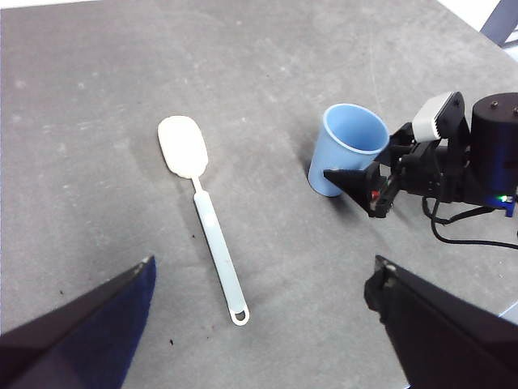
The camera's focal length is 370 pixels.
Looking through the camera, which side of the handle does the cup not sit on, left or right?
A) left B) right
A
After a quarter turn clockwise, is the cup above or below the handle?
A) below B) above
A
